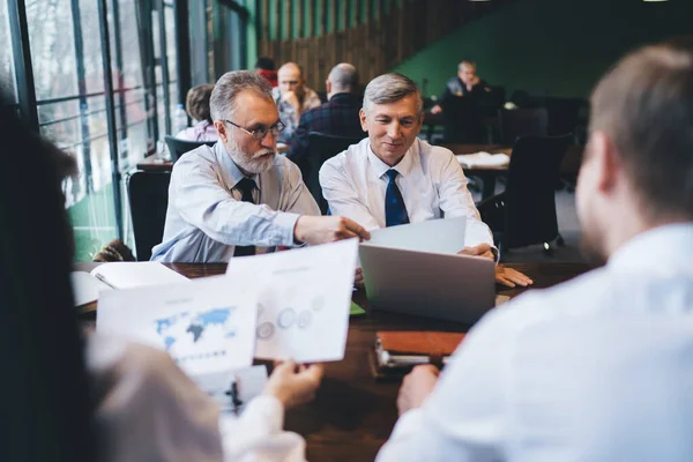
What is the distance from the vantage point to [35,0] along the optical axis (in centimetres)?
341

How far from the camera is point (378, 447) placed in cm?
110

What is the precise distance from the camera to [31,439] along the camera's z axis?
54cm

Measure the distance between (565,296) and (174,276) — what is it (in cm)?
127

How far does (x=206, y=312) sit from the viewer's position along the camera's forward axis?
1.24 m

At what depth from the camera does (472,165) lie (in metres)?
4.30

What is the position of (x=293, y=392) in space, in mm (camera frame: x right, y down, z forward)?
(-93, 287, 1158)

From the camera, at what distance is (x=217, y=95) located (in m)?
2.31

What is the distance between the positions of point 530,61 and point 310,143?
26.4ft

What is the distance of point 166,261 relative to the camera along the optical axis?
2.26 m

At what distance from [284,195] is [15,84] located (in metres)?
1.46

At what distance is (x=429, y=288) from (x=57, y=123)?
3019mm

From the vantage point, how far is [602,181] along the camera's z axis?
32.9 inches

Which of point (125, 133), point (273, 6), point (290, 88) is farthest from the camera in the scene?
point (273, 6)

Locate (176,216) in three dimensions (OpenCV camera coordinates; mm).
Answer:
(-592, -50, 2262)

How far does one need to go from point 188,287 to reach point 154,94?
187 inches

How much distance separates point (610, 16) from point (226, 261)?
1000cm

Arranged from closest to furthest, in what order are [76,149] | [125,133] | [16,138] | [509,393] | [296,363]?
[16,138] → [509,393] → [296,363] → [76,149] → [125,133]

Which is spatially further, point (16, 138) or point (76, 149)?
point (76, 149)

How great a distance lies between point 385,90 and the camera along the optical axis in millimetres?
2535

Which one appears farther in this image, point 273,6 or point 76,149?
point 273,6

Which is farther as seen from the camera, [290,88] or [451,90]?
[451,90]

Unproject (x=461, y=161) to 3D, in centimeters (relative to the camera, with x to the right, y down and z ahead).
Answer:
(78, -47, 440)
